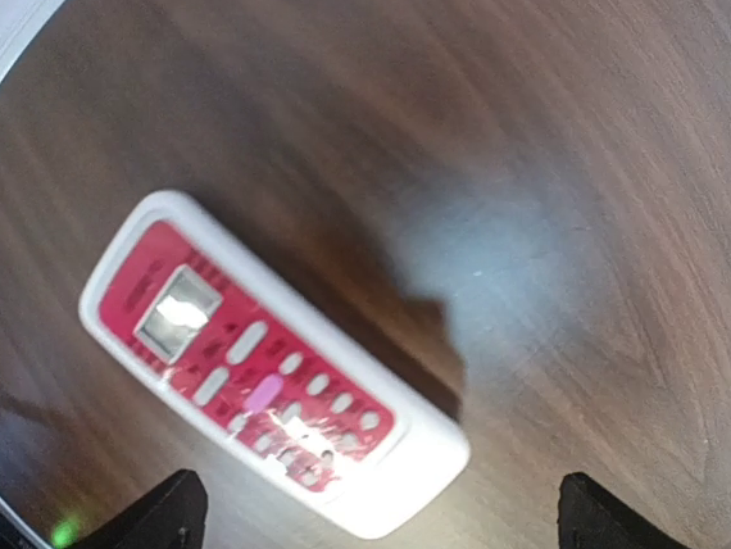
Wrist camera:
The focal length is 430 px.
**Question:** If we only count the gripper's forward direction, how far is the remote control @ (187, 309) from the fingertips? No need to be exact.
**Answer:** 0.04 m

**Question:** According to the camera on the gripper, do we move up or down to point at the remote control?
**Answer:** up

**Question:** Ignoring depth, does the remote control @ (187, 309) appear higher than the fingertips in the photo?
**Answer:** yes

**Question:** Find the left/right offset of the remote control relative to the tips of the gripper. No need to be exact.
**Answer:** 0.06 m to the left

